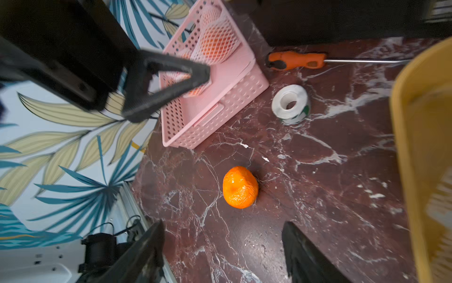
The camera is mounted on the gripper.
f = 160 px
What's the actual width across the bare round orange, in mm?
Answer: 61
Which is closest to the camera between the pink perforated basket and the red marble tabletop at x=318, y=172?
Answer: red marble tabletop
